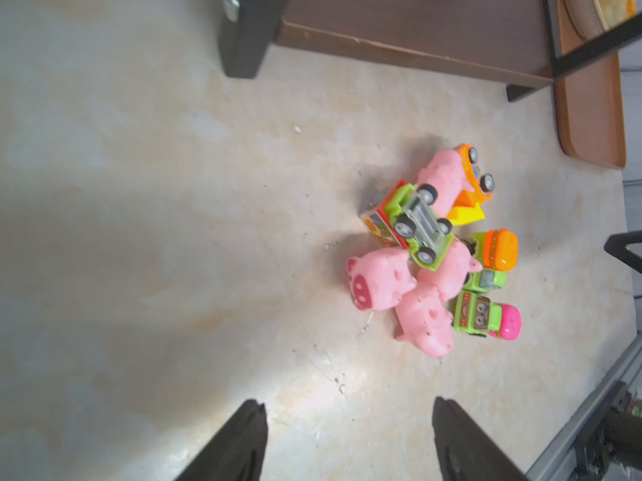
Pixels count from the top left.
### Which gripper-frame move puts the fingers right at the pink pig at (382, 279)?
The move is 23 mm right, 11 mm up and 57 mm forward.

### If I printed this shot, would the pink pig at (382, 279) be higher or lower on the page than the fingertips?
In the shot, the pink pig at (382, 279) appears higher than the fingertips.

